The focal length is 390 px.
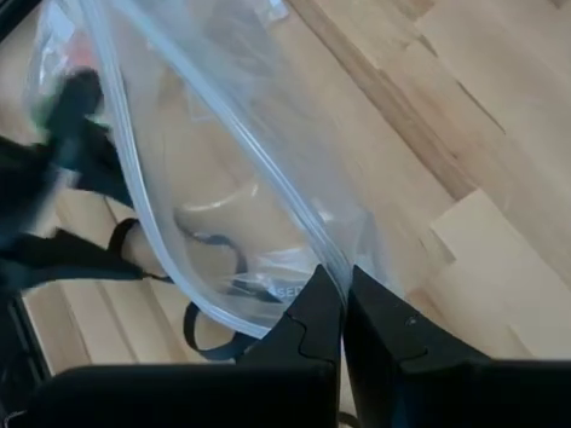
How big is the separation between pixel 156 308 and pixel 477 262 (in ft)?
0.87

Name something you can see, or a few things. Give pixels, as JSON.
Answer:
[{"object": "clear zip bag", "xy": [223, 215]}]

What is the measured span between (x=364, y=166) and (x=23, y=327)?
0.37 meters

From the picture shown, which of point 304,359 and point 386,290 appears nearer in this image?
point 304,359

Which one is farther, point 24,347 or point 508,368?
point 24,347

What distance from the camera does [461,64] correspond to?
28.7 centimetres

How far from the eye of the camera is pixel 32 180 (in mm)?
239

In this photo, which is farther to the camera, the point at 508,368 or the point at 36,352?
the point at 36,352

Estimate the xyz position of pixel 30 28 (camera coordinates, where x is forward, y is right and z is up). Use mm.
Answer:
(468, -295, 215)

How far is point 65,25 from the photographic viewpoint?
42.9 cm

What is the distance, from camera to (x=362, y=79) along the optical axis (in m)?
0.31

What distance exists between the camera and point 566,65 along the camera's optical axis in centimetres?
26.1

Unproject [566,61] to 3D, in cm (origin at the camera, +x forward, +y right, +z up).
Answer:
(26.1, 19.5, 10.6)

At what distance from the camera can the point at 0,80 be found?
0.48m

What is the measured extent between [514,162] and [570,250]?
68 mm

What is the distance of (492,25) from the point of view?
0.927 feet

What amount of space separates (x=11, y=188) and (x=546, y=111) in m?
0.34

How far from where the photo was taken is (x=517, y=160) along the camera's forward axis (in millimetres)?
264
